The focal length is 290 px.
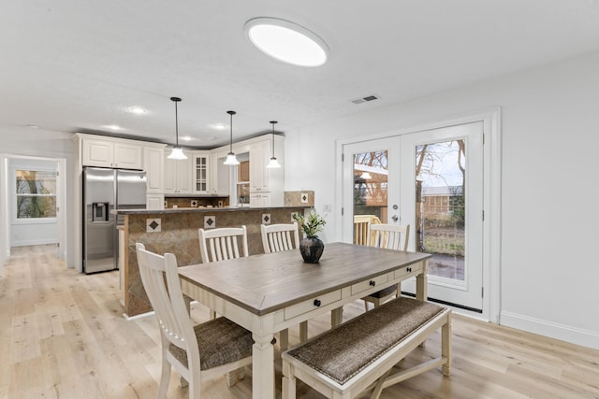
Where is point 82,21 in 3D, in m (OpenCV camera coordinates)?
(-1.39, -1.15, 1.88)

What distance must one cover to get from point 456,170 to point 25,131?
6.22 m

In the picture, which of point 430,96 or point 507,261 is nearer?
point 507,261

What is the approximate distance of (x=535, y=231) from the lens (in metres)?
2.60

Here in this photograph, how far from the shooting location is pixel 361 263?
210 cm

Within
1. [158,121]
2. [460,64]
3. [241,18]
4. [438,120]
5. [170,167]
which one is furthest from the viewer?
[170,167]

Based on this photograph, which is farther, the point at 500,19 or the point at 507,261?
the point at 507,261

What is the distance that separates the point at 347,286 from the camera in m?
1.65

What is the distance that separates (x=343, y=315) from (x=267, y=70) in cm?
251

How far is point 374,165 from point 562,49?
2005 mm

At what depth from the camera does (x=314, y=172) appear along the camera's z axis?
4.53 metres

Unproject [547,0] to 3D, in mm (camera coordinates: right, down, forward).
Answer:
(1449, -1167, 1715)

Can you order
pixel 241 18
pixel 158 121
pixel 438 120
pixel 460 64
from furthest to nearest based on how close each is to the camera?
1. pixel 158 121
2. pixel 438 120
3. pixel 460 64
4. pixel 241 18

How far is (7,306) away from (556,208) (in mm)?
5571

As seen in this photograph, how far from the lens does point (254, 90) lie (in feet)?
10.1

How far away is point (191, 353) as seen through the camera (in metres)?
1.32

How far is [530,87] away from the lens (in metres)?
2.62

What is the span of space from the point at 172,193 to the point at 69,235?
1.81 m

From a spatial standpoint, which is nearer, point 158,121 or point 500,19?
point 500,19

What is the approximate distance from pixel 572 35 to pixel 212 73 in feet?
9.15

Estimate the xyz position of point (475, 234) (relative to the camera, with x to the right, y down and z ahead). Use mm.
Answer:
(1785, 350, 2965)

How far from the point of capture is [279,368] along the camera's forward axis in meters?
2.07

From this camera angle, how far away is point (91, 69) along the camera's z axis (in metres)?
2.57
